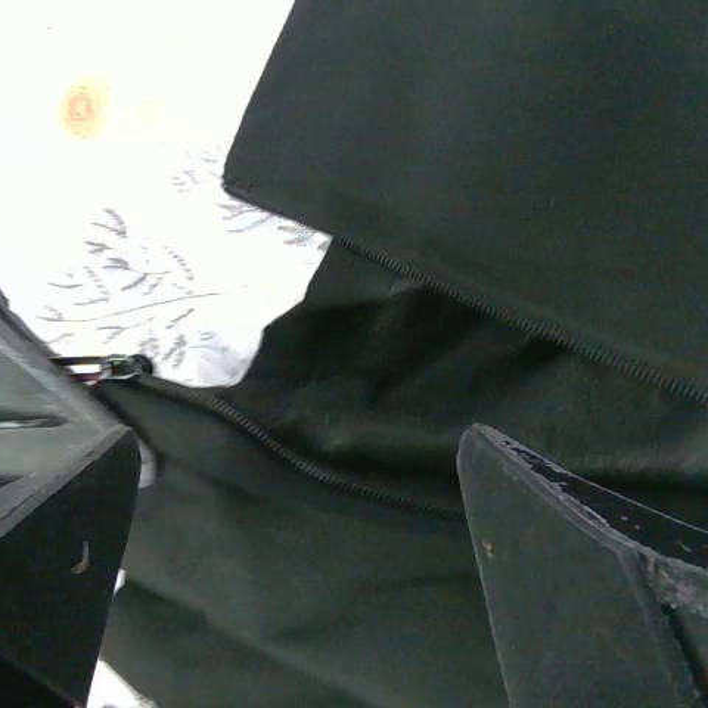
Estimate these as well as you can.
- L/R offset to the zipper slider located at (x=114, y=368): 2.6 in left
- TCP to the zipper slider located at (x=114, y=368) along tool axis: 2.5 in
